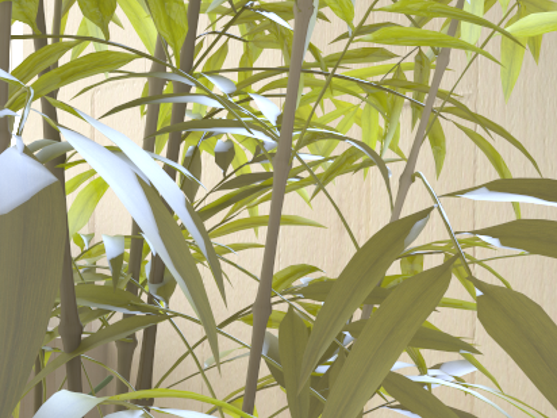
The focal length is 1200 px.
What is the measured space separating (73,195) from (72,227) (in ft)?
4.17

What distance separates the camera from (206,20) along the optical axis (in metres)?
1.71

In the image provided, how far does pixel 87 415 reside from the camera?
6.27 ft

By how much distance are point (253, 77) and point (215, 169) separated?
834 millimetres

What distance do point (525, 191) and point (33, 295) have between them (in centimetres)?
26

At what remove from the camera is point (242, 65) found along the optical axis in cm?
89

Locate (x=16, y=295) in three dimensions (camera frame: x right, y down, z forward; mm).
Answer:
(-74, 25, 354)

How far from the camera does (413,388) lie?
64 centimetres

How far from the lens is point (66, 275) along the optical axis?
0.72 metres

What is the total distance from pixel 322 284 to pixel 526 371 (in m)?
0.25

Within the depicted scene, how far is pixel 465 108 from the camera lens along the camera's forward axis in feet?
2.52

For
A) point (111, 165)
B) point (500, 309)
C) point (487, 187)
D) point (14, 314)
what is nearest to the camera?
point (14, 314)

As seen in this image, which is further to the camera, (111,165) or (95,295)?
(95,295)

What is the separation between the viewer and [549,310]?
1153 mm

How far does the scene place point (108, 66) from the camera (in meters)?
0.69

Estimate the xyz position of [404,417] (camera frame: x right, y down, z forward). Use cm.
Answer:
(14, 23, 133)

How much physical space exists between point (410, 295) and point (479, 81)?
0.79 meters

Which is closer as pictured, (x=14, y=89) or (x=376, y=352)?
(x=376, y=352)

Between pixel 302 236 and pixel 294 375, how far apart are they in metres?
0.86

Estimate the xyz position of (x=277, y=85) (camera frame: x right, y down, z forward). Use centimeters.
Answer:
(0, -9, 88)

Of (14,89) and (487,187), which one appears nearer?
(487,187)

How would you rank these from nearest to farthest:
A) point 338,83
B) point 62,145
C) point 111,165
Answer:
point 111,165 < point 62,145 < point 338,83

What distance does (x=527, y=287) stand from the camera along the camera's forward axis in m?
1.18
